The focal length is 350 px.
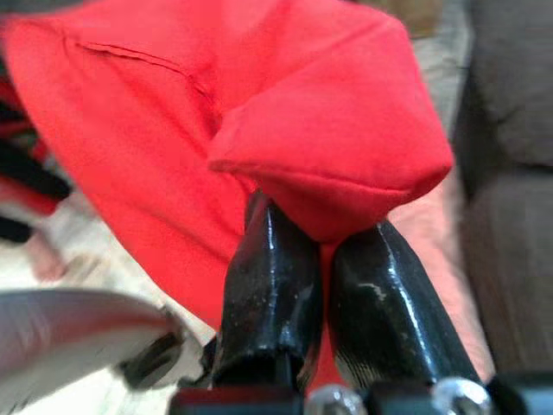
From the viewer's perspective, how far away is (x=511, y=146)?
12.91 inches

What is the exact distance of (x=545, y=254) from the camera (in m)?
0.338

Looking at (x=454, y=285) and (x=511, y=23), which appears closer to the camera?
(x=511, y=23)

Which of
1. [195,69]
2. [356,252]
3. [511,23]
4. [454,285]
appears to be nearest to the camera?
[356,252]

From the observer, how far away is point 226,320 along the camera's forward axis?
0.061 m

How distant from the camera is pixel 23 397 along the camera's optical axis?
26.5cm

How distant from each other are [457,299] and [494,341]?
0.191 feet

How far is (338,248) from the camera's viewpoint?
0.063m

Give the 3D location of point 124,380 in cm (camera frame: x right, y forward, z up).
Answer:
(-16.6, 37.9, -19.6)

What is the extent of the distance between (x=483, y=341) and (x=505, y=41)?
0.325m

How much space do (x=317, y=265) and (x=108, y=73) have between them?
0.105m

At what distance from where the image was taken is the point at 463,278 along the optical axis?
1.462ft

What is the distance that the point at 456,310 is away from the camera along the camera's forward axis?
42.8cm

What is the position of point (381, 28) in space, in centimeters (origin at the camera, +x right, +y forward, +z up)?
(2.0, 6.6, 3.3)

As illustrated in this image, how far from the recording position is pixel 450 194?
19.13 inches

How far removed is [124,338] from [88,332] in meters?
0.039

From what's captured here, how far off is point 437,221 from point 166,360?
15.37 inches

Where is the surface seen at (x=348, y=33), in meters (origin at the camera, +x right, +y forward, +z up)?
(0.014, 0.066, 0.032)

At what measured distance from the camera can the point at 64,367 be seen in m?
0.287

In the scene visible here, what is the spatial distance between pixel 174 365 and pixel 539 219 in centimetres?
40.6

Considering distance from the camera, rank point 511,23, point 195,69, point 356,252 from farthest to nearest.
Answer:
point 511,23
point 195,69
point 356,252

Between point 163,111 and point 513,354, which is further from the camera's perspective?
point 513,354
